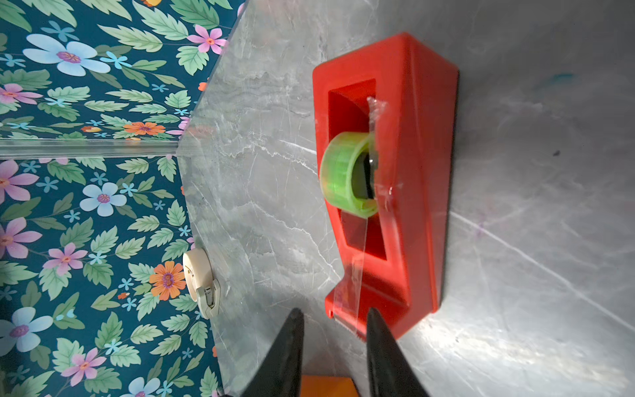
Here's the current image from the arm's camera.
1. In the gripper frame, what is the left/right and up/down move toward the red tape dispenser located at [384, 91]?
Right 2.4 cm and up 8.2 cm
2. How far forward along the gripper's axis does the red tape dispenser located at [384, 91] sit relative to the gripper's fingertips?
Roughly 4.4 cm
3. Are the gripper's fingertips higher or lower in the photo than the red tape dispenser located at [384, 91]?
Lower
